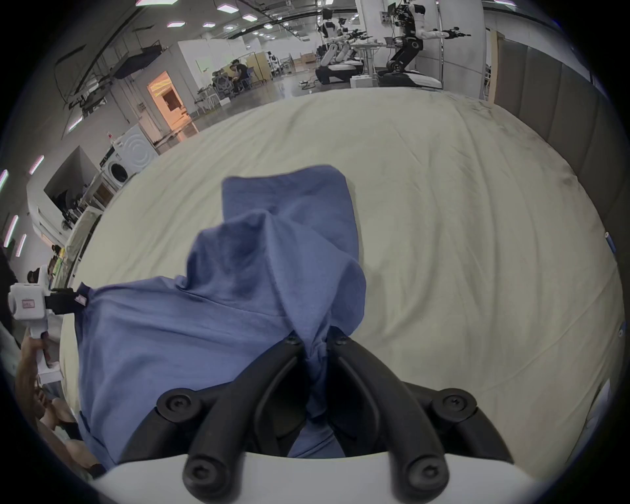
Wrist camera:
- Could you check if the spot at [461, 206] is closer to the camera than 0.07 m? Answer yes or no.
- No
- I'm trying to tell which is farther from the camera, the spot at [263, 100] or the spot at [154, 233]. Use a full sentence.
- Of the spot at [263, 100] and the spot at [154, 233], the one sitting further away is the spot at [263, 100].
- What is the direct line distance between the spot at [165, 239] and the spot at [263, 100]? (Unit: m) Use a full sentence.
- Measured point to point, the spot at [165, 239] and the spot at [263, 100] are 3.781 m apart.
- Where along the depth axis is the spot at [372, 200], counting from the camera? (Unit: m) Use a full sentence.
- The spot at [372, 200] lies at roughly 0.171 m from the camera.
